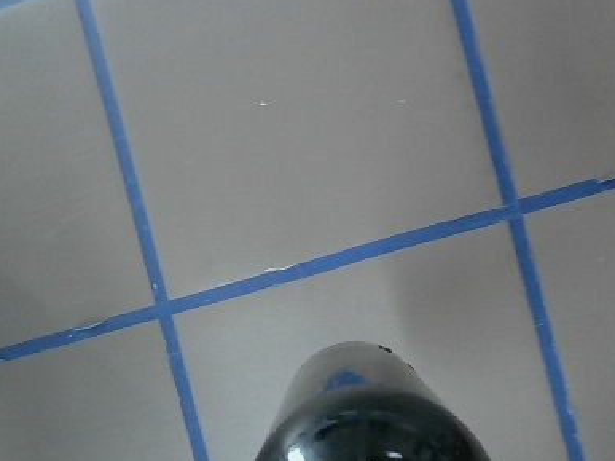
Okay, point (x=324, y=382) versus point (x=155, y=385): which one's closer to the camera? point (x=324, y=382)
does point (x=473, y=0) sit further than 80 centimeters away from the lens no
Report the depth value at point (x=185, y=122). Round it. about 51 centimeters
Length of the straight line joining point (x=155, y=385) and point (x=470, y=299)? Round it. about 22 centimeters
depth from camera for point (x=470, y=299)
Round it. about 47 centimeters
